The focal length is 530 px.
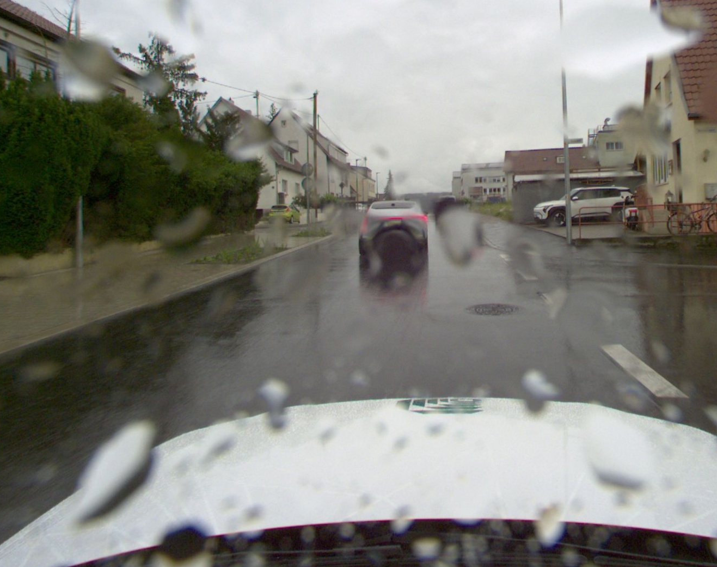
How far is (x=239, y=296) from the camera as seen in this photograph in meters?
22.7

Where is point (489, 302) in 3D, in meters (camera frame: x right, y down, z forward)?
(1.93, 0.26, 7.58)

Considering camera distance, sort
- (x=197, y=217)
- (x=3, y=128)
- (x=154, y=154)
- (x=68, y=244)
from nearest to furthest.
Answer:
(x=3, y=128)
(x=68, y=244)
(x=154, y=154)
(x=197, y=217)

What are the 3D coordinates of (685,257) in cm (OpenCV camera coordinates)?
(768, -56, 1148)

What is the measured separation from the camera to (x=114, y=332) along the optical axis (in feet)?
50.2

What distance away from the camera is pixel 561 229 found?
59.1ft

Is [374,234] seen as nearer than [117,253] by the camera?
Yes

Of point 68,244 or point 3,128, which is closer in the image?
point 3,128

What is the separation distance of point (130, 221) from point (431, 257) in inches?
341

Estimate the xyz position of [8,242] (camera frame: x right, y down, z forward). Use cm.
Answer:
(-724, -98, 1228)

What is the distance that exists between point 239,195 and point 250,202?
92.5 inches

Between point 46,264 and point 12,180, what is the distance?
222 centimetres

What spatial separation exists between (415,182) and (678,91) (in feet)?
32.4

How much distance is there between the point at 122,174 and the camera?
47.9ft

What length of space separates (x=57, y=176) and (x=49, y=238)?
4.77 ft

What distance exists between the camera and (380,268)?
14292 millimetres

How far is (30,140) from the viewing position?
12.0 meters

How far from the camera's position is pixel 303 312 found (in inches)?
295

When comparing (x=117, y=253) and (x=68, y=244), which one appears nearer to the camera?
(x=68, y=244)

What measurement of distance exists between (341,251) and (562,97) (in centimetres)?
777

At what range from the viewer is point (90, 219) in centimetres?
1483

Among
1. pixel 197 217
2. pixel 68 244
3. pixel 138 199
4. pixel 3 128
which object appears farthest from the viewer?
pixel 197 217

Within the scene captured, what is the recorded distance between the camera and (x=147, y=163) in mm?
15174
